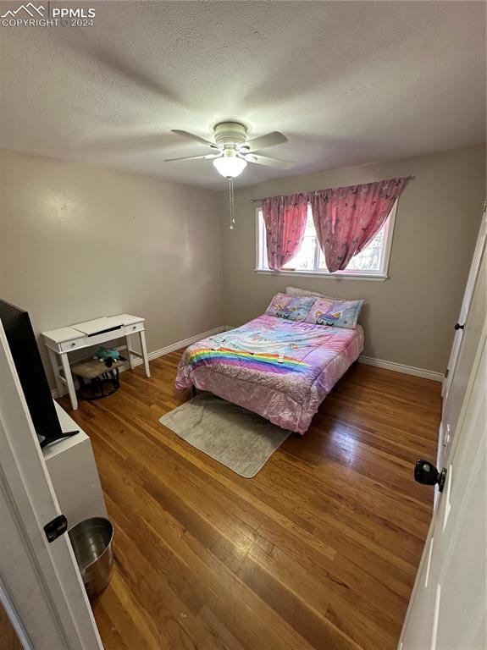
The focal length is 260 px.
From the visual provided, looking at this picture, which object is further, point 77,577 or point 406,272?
point 406,272

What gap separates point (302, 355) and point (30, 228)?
282 centimetres

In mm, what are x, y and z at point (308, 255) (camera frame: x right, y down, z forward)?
(916, -981, 3699)

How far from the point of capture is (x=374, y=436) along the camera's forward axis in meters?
2.20

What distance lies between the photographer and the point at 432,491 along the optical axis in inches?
67.7

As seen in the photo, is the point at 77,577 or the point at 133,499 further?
the point at 133,499

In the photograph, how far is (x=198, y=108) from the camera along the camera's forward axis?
169 centimetres

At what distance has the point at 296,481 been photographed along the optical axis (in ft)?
5.96

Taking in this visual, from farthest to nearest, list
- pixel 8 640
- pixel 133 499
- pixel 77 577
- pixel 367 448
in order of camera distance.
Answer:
pixel 367 448, pixel 133 499, pixel 77 577, pixel 8 640

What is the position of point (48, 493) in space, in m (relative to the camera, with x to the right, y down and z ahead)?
(-0.50, 0.43, 0.68)

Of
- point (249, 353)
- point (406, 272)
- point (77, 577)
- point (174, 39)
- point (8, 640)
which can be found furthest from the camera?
point (406, 272)

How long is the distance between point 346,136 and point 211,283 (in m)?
2.81

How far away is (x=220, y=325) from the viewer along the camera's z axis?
190 inches

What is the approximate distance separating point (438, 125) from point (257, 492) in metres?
2.95

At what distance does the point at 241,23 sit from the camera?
3.48ft

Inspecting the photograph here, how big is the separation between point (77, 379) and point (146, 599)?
92.5 inches

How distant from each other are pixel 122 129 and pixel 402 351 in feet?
11.6

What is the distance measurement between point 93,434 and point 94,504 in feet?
3.31

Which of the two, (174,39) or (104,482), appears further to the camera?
(104,482)

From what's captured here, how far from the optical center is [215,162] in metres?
1.94

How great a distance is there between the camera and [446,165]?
2.57 m

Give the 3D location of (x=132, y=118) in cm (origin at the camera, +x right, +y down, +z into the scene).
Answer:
(-75, -141, 179)

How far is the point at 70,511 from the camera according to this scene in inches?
51.8
